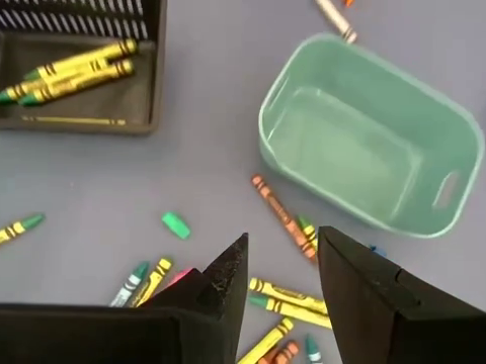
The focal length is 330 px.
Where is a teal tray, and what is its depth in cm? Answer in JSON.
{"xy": [369, 138], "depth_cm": 29.2}
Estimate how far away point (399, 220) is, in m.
0.274
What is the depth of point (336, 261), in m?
0.084
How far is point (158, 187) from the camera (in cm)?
26.5
